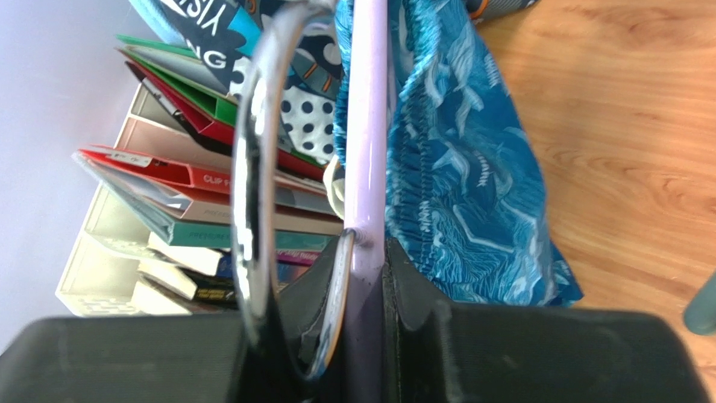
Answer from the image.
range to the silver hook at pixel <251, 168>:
2.3 inches
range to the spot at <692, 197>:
15.8 inches
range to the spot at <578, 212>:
17.9 inches
